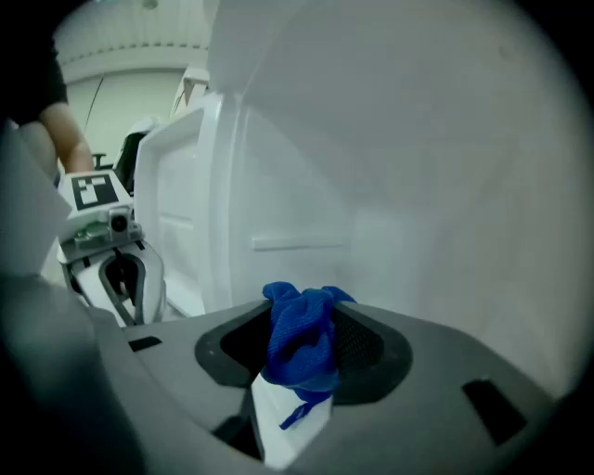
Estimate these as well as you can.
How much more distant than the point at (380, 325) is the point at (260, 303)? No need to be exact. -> 34 millimeters
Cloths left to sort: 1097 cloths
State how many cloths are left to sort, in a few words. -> 1097 cloths
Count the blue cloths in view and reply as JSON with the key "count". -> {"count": 1}
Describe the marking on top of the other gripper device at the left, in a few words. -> A black-and-white square marker pattern
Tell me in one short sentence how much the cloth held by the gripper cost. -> I can't tell the cloth's price from the photo.
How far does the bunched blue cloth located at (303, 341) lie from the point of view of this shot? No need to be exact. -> 78 millimeters
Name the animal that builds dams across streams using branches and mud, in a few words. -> The beaver
